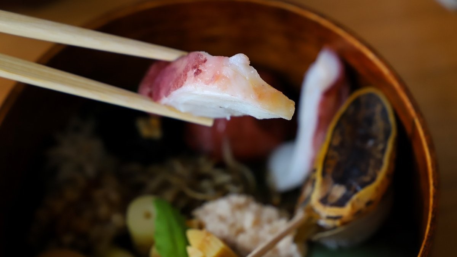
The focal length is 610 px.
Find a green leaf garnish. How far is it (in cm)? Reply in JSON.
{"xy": [169, 230], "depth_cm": 19.9}
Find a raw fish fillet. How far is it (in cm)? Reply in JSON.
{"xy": [214, 87], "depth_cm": 16.2}
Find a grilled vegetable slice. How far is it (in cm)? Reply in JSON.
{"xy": [352, 161], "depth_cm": 21.0}
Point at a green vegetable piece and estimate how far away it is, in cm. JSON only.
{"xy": [141, 222], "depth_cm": 21.9}
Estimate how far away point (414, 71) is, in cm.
25.8
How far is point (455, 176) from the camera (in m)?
0.234
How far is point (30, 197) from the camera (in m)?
0.230
